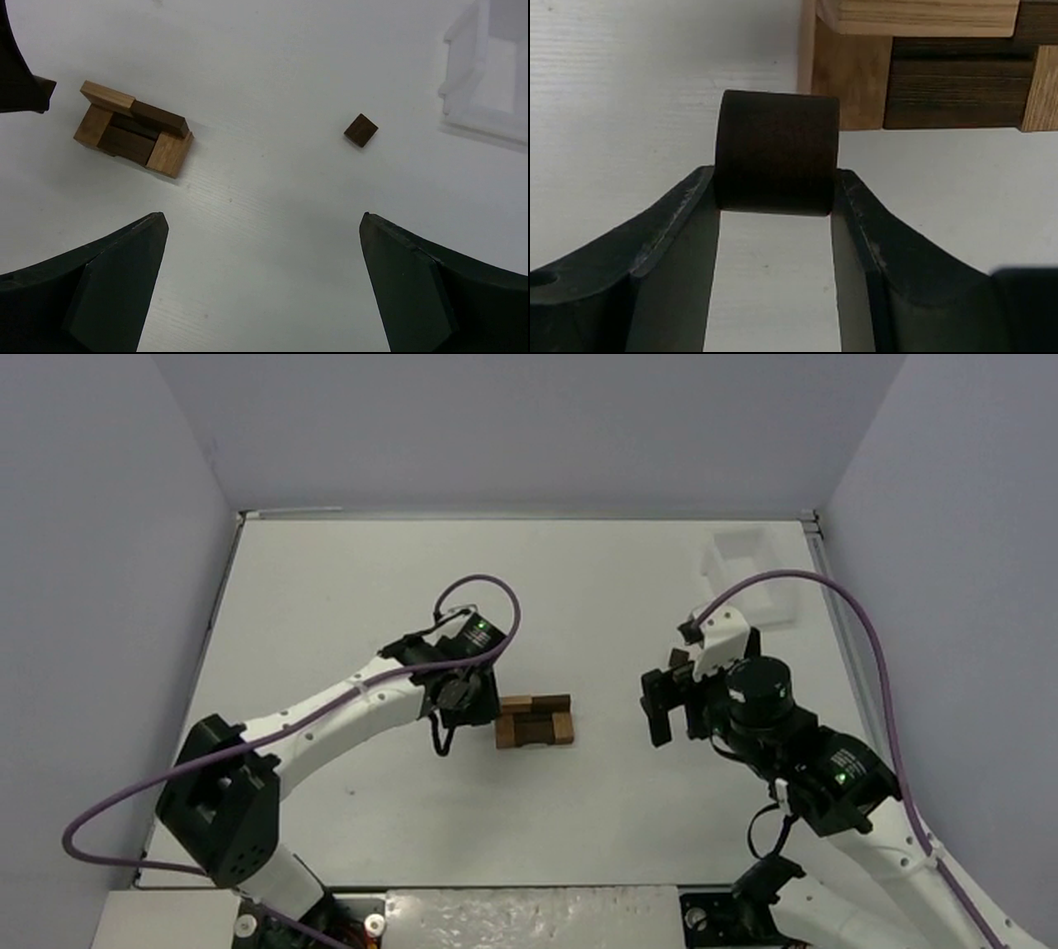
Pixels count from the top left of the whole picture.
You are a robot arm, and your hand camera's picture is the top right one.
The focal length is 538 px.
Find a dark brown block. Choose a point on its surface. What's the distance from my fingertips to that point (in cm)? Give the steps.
Where the fingertips would meet: pixel (776, 179), depth: about 14.9 cm
Dark brown block: pixel (777, 151), depth: about 13.7 cm
Ahead = object depth - fingertip depth = 13.7 - 14.9 = -1.2 cm
Right of the fingertips: about 0.1 cm
Down from the fingertips: about -0.8 cm
Total distance = sqrt(ahead^2 + right^2 + down^2) = sqrt((-1.2)^2 + 0.1^2 + (-0.8)^2) = 1.4 cm
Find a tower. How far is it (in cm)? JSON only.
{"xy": [968, 48], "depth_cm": 20.3}
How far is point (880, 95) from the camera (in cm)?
20.4
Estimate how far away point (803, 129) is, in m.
0.138
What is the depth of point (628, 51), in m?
0.212
